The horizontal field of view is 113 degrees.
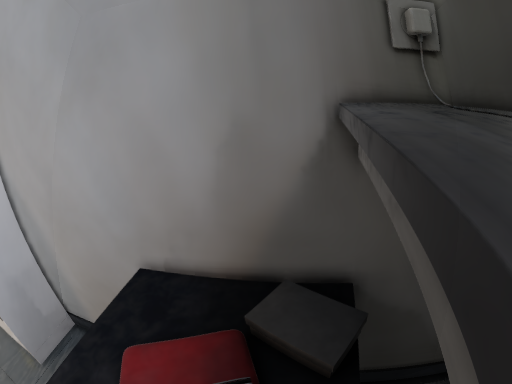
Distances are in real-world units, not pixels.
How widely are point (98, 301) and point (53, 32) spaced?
897 millimetres

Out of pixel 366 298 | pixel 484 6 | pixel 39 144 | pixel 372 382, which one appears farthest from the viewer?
pixel 372 382

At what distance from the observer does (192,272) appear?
59.2cm

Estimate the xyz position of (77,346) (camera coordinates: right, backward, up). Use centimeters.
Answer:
(-35.5, -36.5, -30.7)

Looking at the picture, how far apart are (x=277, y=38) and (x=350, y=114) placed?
196 millimetres

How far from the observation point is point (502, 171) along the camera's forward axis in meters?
0.070

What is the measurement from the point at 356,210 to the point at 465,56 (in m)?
0.342

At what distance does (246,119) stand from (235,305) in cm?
34.8

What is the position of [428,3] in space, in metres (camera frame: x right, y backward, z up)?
(0.269, -0.264, 0.294)

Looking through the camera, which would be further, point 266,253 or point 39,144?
point 39,144

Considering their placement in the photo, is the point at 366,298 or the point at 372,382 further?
the point at 372,382

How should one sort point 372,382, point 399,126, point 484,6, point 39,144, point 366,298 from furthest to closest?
point 372,382, point 39,144, point 366,298, point 484,6, point 399,126

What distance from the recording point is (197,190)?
0.495 metres

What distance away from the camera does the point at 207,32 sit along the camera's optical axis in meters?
0.370

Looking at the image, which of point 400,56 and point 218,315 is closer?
point 400,56

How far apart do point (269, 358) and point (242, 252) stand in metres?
0.231

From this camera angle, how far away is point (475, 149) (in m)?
0.098

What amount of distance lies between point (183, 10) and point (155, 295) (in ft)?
1.876

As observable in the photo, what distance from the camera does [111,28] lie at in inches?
15.43

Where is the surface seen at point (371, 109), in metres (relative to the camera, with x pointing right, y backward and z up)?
(0.133, -0.269, 0.095)

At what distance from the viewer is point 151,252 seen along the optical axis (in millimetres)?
598

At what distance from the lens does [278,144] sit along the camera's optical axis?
0.425 m

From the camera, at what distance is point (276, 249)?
1.676 ft
